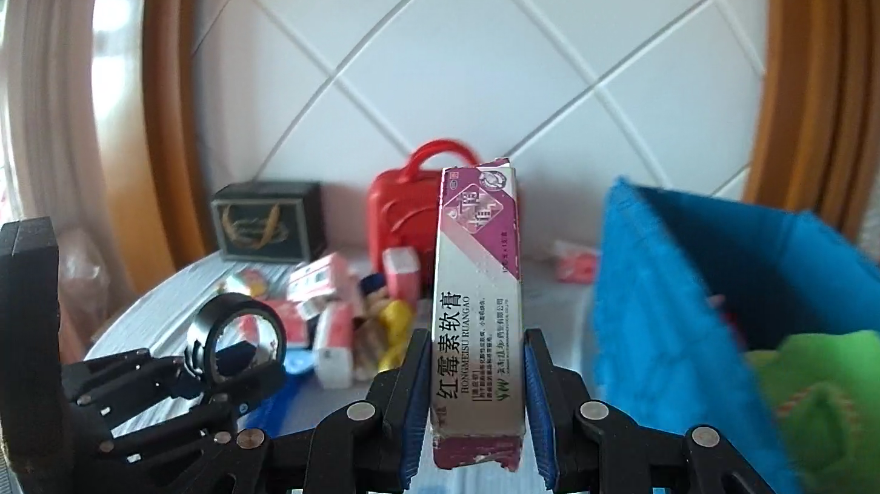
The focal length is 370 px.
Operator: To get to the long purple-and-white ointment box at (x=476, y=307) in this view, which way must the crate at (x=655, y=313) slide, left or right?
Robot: Left.
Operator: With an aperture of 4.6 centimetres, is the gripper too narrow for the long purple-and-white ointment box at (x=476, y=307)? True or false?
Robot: False.
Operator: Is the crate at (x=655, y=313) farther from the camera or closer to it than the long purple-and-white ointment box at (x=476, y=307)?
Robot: Farther.
